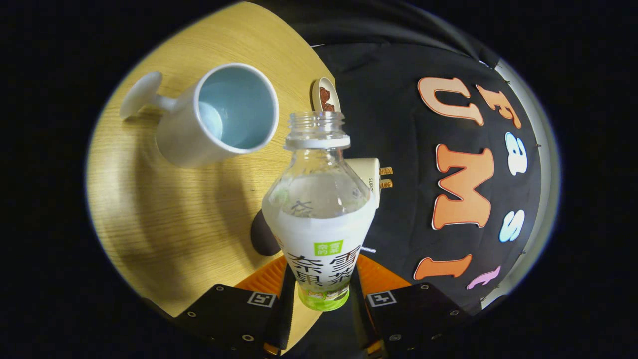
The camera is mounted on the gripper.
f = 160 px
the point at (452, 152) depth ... 459 mm
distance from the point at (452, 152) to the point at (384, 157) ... 278 mm
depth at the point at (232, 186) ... 184 mm
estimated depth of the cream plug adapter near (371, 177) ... 318 mm
